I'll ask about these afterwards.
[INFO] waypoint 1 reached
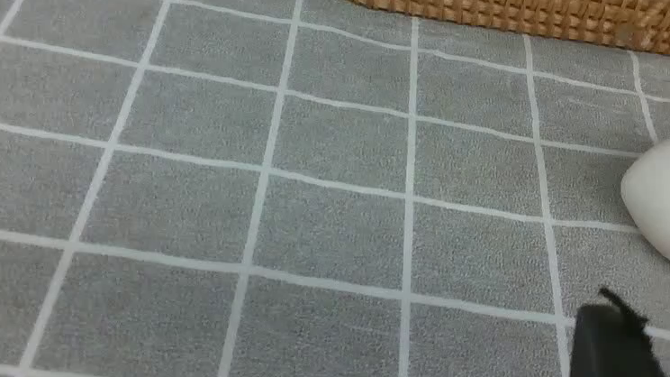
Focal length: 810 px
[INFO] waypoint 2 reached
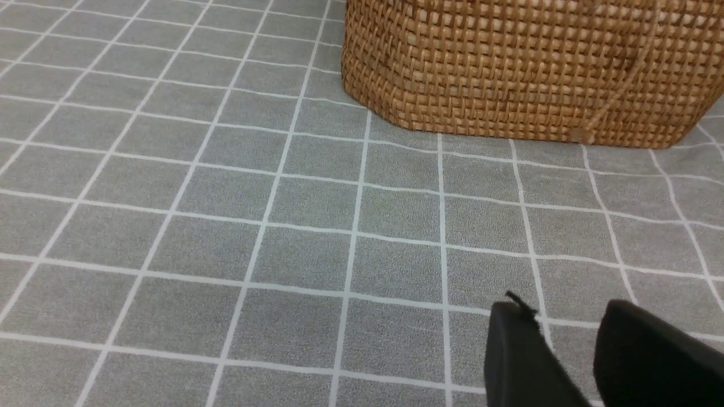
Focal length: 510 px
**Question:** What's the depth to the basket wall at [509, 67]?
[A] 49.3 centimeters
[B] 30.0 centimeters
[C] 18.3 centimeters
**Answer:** [B] 30.0 centimeters

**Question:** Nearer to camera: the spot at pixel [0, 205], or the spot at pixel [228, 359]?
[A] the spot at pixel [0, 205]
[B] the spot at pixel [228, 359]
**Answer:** [B] the spot at pixel [228, 359]

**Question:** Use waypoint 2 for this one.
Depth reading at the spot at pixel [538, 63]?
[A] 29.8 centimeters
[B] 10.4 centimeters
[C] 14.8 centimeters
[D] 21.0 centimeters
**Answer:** [A] 29.8 centimeters

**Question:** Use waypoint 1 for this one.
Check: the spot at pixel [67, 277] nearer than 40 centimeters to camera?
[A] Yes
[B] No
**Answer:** [A] Yes

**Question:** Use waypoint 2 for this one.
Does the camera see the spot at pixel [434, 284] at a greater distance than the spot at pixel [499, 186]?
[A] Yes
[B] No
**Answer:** [B] No

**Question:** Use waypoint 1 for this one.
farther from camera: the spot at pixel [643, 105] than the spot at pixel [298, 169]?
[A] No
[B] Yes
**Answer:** [B] Yes

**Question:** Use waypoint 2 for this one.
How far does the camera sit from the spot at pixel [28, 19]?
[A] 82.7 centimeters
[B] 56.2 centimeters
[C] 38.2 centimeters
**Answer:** [C] 38.2 centimeters

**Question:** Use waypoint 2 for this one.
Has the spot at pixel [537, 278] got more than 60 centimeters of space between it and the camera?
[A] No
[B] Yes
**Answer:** [A] No

